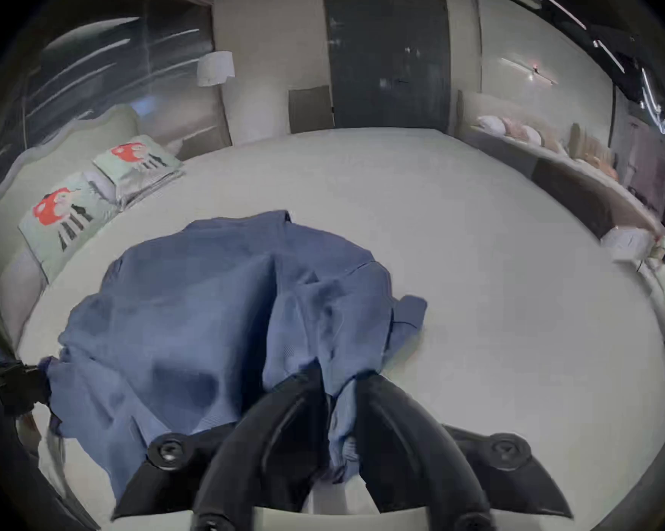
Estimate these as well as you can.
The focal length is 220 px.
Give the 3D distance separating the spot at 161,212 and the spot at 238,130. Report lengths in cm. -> approx 251.5 centimetres
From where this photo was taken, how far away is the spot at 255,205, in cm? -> 32.6 centimetres from the camera.
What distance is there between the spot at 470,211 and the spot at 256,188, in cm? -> Approximately 37.3 centimetres.
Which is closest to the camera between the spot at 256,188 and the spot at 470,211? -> The nearer one is the spot at 470,211.
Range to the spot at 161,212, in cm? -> The spot at 161,212 sits about 40.1 centimetres away.
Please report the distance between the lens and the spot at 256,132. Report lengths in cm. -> It's 224.7 centimetres away.
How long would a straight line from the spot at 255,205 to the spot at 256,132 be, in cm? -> ~259.8 centimetres
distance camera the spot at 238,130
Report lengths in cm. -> 221.3 centimetres from the camera.
